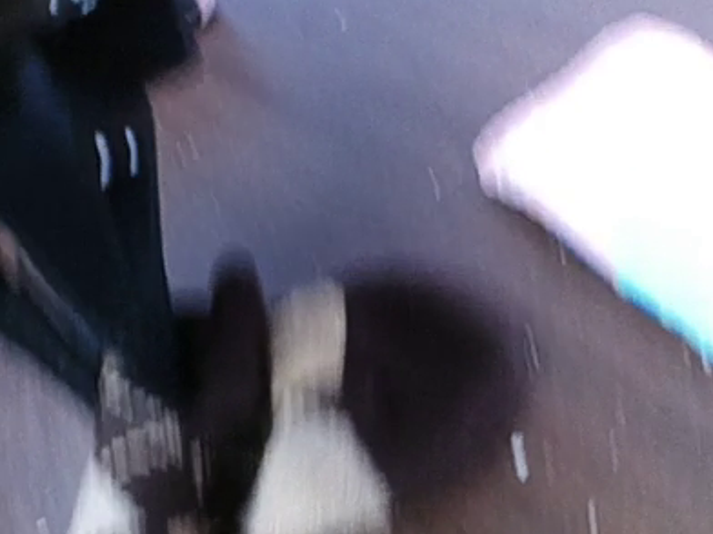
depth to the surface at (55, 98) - 94 millimeters
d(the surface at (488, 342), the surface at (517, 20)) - 144 millimeters
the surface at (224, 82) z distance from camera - 276 millimeters
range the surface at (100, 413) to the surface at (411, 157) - 122 millimeters
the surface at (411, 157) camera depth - 195 millimeters
